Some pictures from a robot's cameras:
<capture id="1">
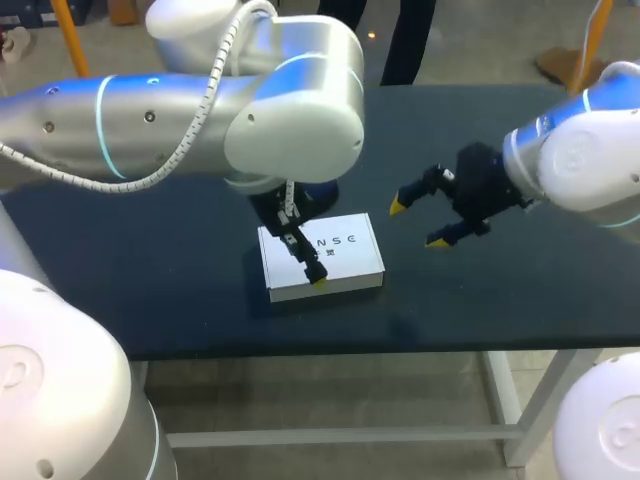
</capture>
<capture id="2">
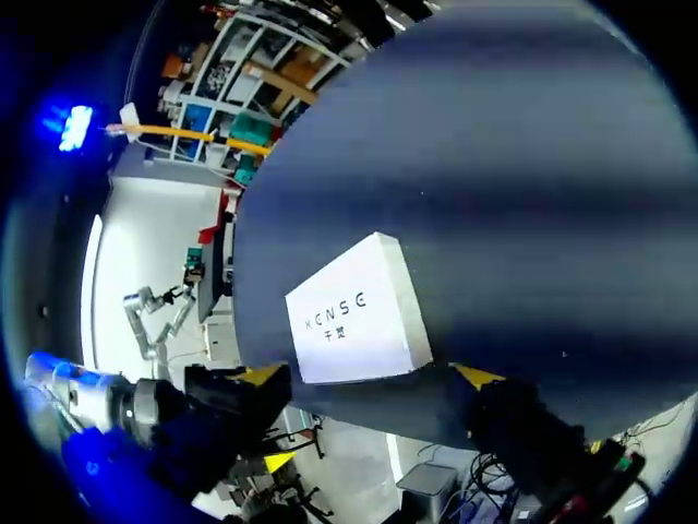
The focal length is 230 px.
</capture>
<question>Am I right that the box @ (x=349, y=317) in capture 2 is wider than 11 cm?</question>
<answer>Yes</answer>
